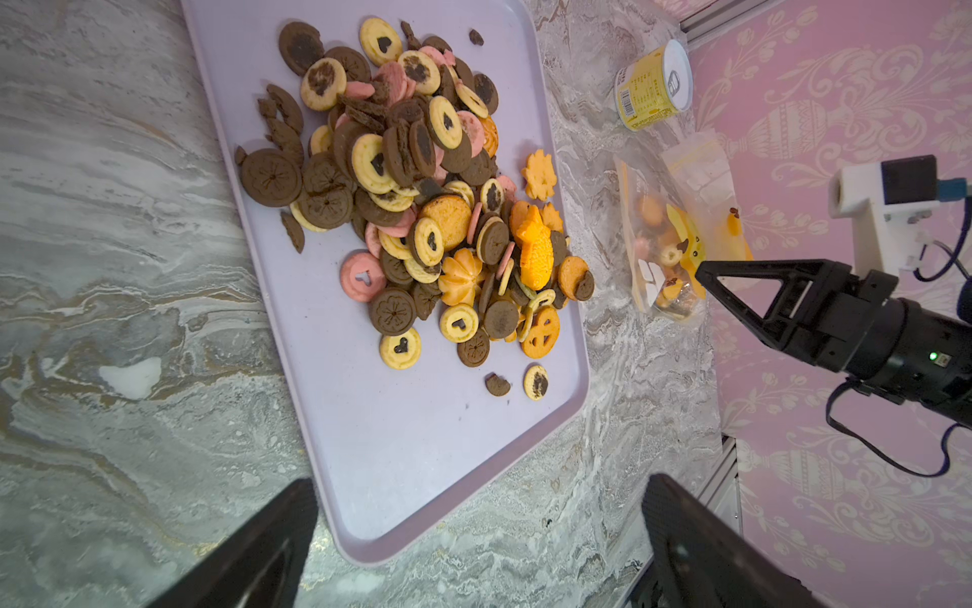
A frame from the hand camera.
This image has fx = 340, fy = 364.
The off-center distance of the lilac tray @ (410, 438) from the gripper centerline is 5.2 cm to the left.
Ignoring sideways offset, the lilac tray @ (410, 438) is ahead of the fingertips along the approach axis by 11.6 cm.
